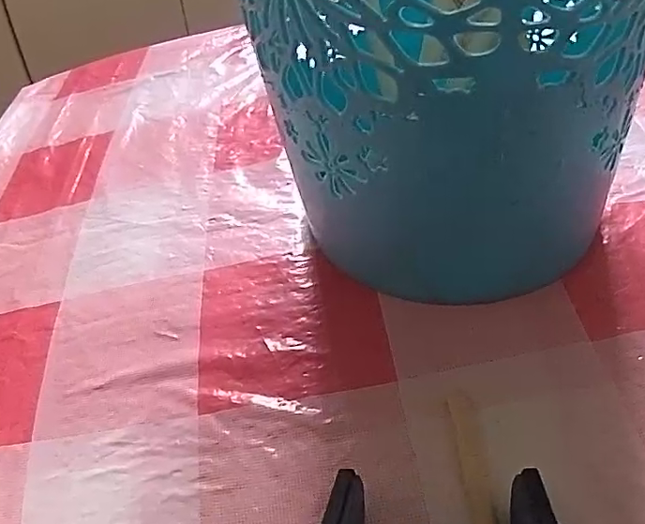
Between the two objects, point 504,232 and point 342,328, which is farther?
point 342,328

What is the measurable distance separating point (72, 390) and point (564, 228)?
0.152 meters

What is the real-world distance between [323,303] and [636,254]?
0.335 ft

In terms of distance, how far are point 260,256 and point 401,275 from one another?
53mm

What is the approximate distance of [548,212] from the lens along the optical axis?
0.141m

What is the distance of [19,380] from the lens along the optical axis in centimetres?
16.8

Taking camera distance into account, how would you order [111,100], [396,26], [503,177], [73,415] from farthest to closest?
[111,100] > [73,415] > [503,177] > [396,26]

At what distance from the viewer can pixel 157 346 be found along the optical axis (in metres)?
0.170

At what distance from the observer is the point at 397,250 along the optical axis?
155mm

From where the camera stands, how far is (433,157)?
12.8 cm

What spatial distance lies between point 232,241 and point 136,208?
0.052 meters

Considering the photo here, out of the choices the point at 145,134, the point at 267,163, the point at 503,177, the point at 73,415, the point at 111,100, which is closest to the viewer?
the point at 503,177

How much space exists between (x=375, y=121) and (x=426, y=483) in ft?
0.275

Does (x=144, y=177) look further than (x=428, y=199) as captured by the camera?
Yes

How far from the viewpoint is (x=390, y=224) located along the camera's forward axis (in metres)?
0.149

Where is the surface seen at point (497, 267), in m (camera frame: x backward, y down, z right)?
(-0.153, 0.001, 0.048)

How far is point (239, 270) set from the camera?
0.189 metres

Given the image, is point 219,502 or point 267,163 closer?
point 219,502

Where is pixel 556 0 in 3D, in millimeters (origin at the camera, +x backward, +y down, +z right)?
(-96, -52, 42)

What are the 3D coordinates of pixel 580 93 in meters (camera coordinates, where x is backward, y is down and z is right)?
(-0.115, -0.039, 0.055)

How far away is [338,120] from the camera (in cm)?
13.1

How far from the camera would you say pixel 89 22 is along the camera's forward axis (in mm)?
1036

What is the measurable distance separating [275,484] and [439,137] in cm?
8.9
